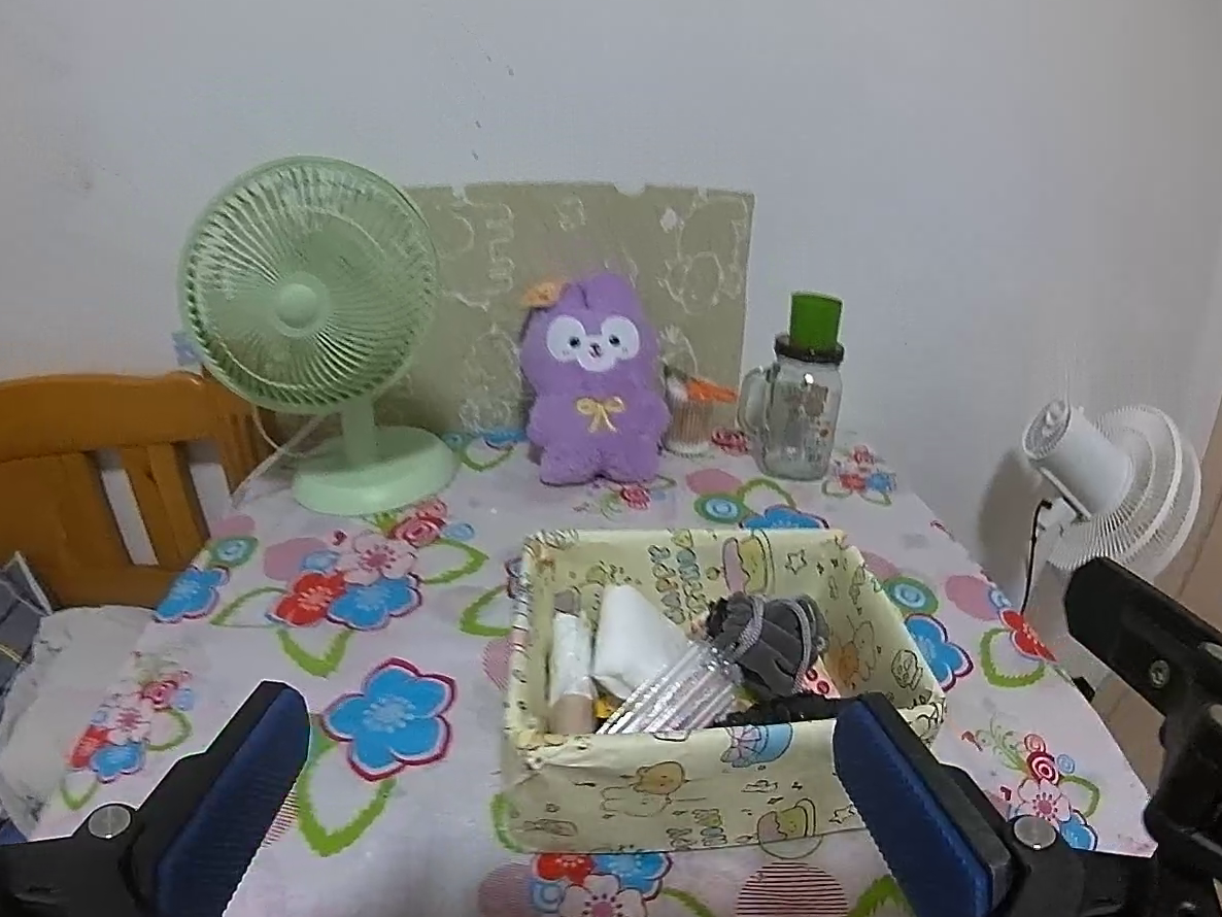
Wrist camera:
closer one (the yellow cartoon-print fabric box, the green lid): the yellow cartoon-print fabric box
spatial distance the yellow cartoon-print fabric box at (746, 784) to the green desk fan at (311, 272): 43.1 cm
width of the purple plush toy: 12.8 cm
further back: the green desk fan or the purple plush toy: the purple plush toy
